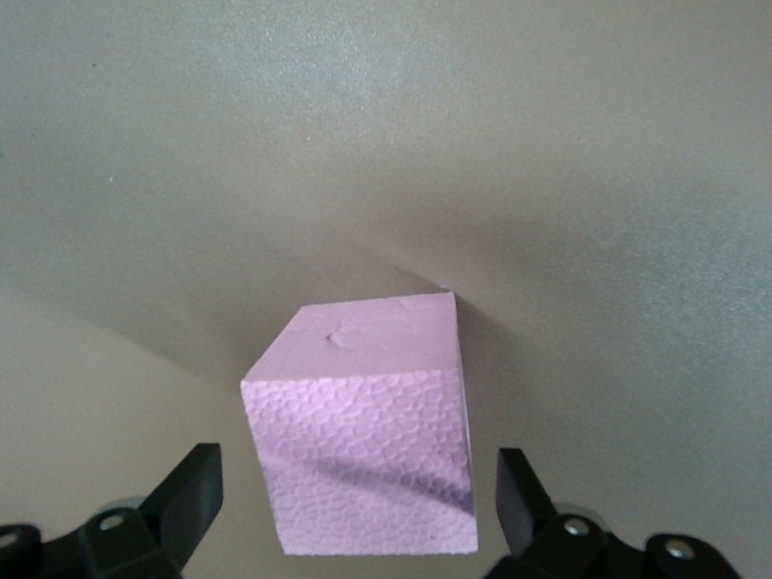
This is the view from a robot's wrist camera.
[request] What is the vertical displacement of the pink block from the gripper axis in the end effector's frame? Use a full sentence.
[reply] On the wrist cam picture, the pink block is away from where the fingers aim, vertically, by 3.6 cm up.
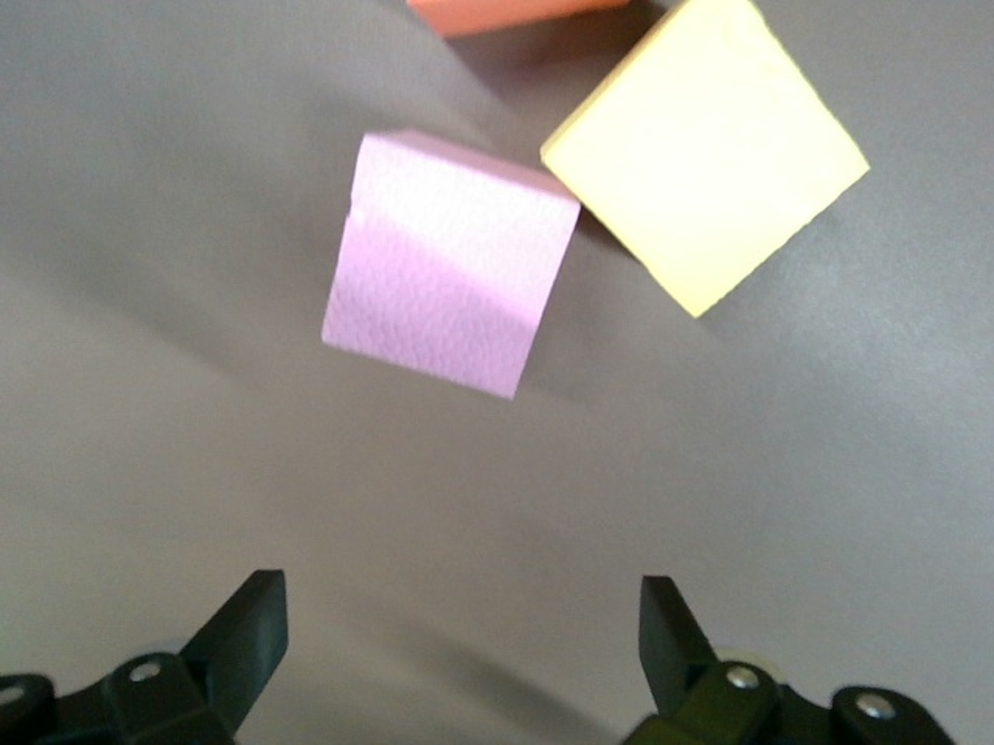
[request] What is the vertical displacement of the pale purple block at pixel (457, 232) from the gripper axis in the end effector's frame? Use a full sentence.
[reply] On the wrist cam picture, the pale purple block at pixel (457, 232) is away from where the fingers aim, vertically, by 10.2 cm up.
